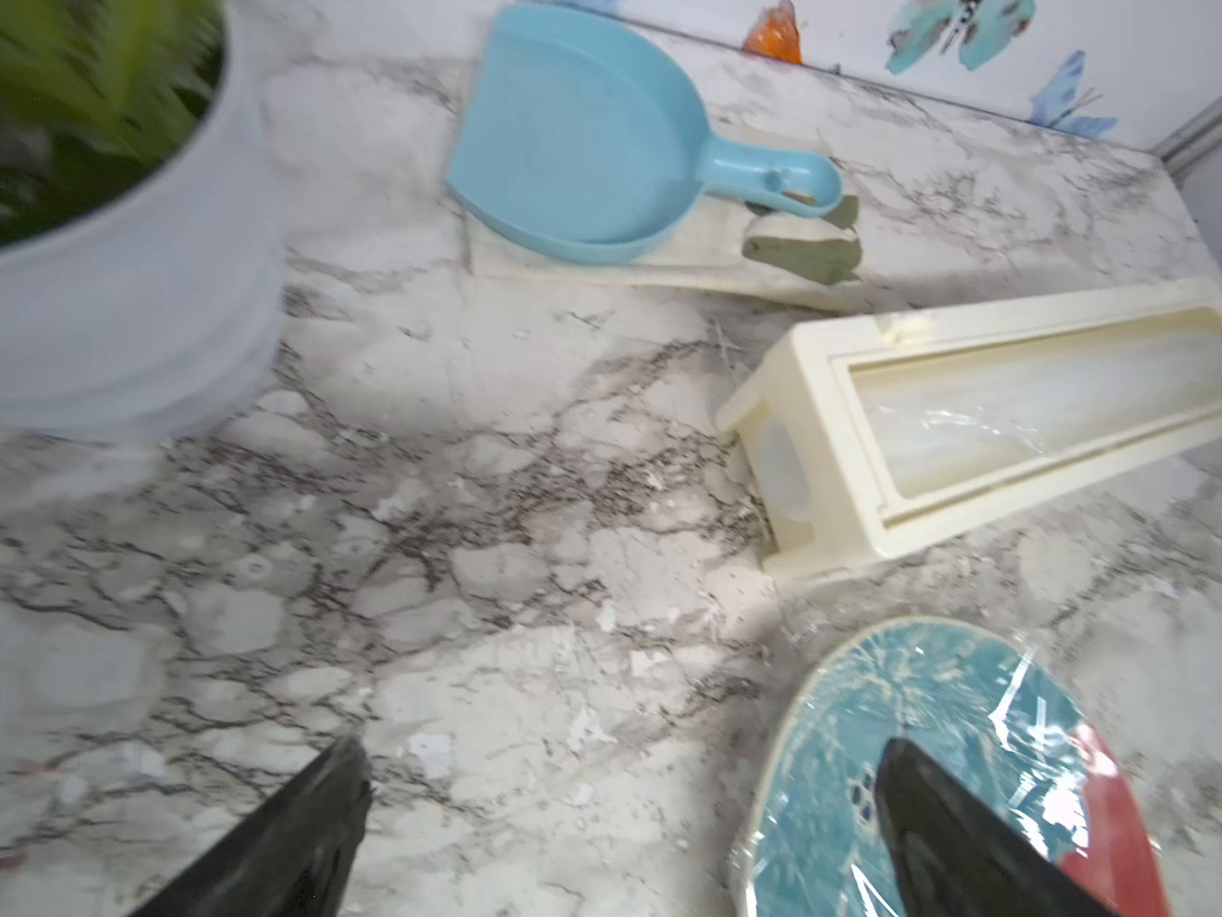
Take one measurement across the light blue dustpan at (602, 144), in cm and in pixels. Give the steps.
True size ≈ 19.7 cm
Endpoints: (469, 103), (822, 214)
Apparent size = √((822 − 469)² + (214 − 103)²) = 370 px
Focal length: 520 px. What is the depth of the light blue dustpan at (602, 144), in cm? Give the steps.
Distance = focal length × true size ÷ apparent size = 520 × 19.7 ÷ 370 = 27.7 cm
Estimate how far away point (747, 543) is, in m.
0.257
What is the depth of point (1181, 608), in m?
0.342
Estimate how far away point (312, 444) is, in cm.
21.2
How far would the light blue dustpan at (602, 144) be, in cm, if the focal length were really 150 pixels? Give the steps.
Distance = focal length × true size ÷ apparent size = 150 × 19.7 ÷ 370 = 8.0 cm
